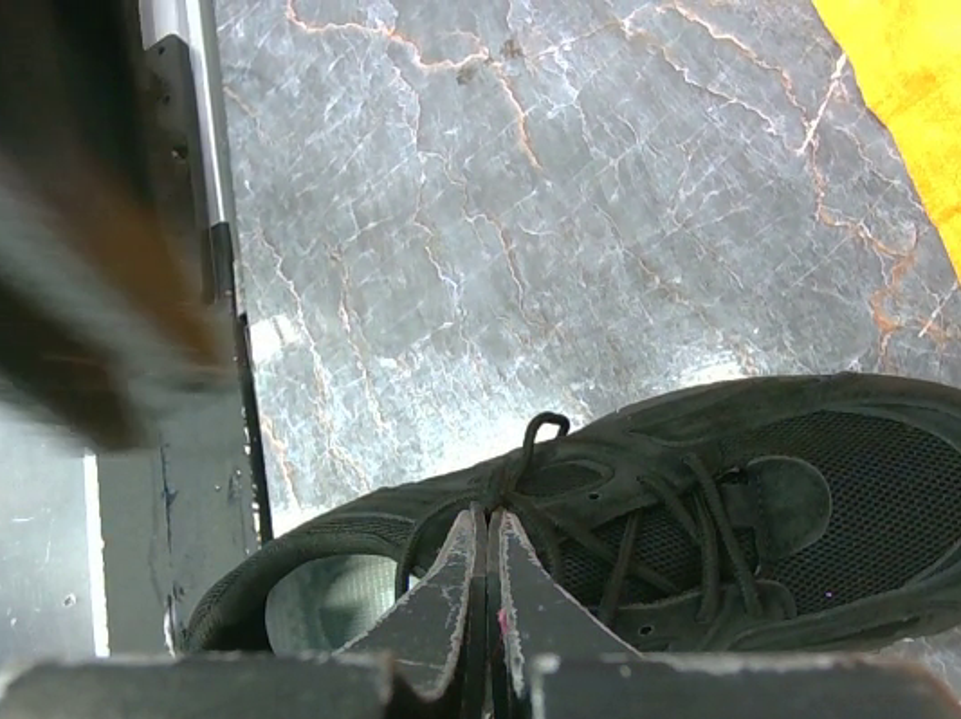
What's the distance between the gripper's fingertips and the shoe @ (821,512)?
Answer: approximately 10.1 centimetres
